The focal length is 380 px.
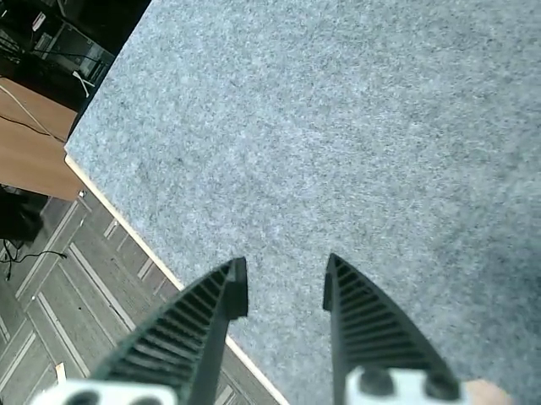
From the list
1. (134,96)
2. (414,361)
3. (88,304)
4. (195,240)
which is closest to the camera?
(414,361)

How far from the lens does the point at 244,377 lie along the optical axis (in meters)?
1.019

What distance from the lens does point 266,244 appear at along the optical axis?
11.13 inches

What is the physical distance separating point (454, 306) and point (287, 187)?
0.133 m

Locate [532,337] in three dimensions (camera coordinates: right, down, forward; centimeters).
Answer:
(13.6, 7.0, 19.7)

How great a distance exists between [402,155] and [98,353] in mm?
1345

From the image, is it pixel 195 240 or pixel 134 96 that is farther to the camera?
pixel 134 96

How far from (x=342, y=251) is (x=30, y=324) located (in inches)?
64.39

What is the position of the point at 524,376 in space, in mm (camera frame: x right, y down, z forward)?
(131, 89, 195)

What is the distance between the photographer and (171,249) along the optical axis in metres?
0.322

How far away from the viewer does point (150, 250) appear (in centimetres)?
33.3

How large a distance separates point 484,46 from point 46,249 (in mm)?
1689

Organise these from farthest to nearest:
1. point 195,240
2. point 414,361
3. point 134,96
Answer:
point 134,96, point 195,240, point 414,361

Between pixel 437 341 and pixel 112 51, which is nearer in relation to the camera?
pixel 437 341

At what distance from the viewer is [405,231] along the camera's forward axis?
238 mm

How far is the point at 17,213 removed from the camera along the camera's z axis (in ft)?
5.145

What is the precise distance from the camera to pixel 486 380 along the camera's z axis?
0.202m

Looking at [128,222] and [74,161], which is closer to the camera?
[128,222]

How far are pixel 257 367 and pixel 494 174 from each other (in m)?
0.195

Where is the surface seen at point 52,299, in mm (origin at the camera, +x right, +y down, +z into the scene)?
(-824, 366, 1461)

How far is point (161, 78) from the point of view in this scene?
1.230 ft

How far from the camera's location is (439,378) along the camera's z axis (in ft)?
0.251

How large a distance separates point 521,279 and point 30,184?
151.7 cm
